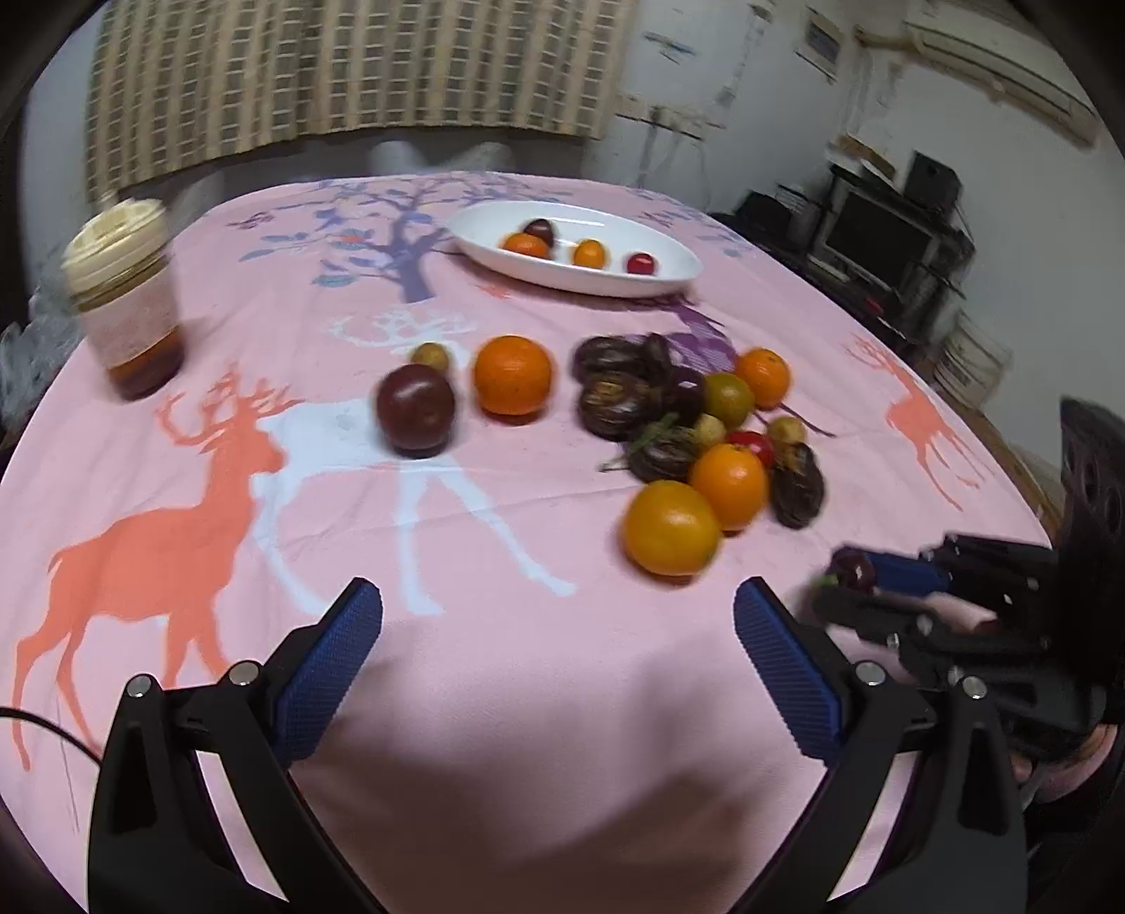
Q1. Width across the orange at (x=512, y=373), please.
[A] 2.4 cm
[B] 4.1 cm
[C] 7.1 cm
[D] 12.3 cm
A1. B

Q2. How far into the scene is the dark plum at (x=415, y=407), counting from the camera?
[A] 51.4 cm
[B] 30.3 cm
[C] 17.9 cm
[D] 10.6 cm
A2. C

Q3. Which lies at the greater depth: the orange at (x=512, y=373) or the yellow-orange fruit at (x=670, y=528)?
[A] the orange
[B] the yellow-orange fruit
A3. A

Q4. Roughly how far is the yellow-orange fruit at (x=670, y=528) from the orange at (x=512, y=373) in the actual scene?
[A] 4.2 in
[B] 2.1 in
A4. A

